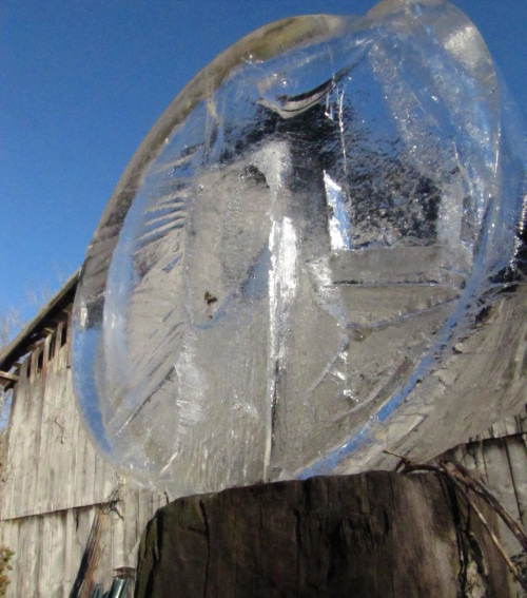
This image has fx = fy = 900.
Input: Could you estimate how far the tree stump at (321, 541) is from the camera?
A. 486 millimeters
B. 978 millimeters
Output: A. 486 millimeters
